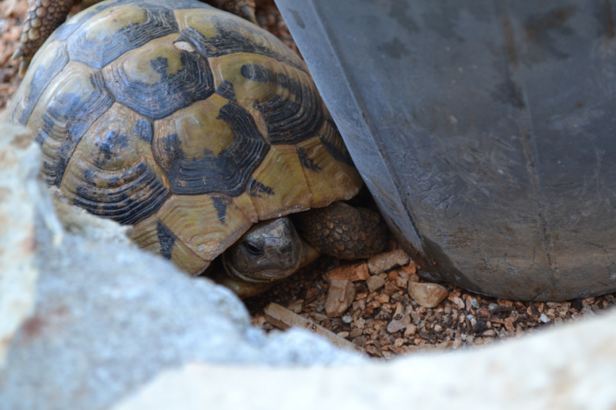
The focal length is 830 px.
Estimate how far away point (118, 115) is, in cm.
24.9
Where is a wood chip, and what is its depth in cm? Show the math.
Pixel: (303, 323)
Edge pixels: (263, 309), (363, 351)
Apparent size = √((363 - 263)² + (351 - 309)²) = 108 px
Actual size ≈ 3.3 cm
Distance = focal length · actual size / apparent size = 830 · 3.3 / 108 = 25.4 cm
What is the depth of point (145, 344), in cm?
15.2
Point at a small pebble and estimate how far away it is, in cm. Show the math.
Pixel: (387, 261)
Edge pixels: (368, 267), (407, 255)
Apparent size = √((407 - 368)² + (267 - 255)²) = 41 px
Actual size ≈ 1.3 cm
Distance = focal length · actual size / apparent size = 830 · 1.3 / 41 = 26.3 cm
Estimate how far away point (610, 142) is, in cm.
18.9
